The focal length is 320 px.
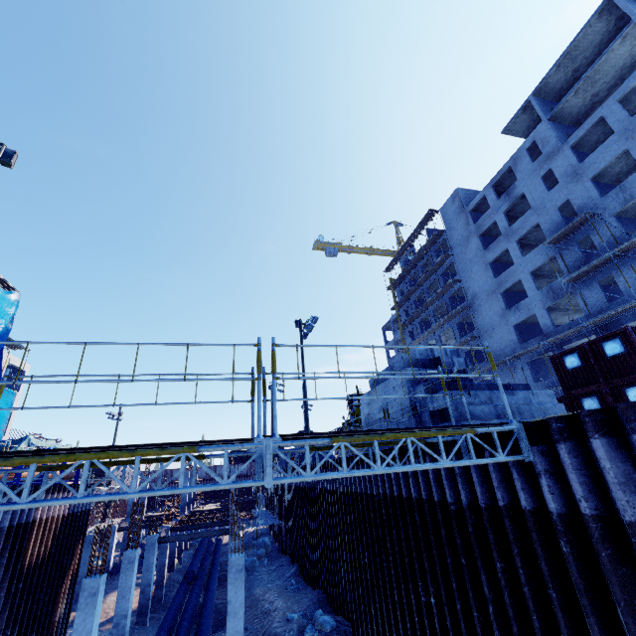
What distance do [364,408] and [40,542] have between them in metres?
14.1

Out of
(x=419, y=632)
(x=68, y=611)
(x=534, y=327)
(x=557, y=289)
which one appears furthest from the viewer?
(x=534, y=327)

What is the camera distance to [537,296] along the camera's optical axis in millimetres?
30984

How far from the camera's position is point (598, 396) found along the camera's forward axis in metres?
18.3

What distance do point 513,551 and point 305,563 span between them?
18.2m

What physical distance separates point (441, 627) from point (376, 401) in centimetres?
617

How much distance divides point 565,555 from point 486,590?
2.13 metres

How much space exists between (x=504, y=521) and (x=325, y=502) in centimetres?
1189

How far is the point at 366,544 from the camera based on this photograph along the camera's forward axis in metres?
10.8

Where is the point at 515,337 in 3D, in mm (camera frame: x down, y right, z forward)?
(2026, 20625, 33250)

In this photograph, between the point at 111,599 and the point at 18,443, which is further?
the point at 111,599

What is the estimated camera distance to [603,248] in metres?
25.5

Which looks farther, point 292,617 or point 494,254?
point 494,254

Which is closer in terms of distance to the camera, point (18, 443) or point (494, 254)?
point (18, 443)

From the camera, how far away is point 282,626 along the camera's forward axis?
519 inches

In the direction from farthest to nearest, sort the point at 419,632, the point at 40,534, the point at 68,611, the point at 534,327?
the point at 534,327, the point at 68,611, the point at 40,534, the point at 419,632

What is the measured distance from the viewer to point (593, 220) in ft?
85.4

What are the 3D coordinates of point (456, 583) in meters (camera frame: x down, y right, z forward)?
(5.40, 2.82, 6.46)

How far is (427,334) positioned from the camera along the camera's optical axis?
45281 mm

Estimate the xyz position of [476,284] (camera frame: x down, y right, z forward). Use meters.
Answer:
(-4.07, 19.38, 38.88)

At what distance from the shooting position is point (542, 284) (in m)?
35.5

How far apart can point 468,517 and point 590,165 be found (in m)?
33.0

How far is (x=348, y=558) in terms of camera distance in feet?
40.1
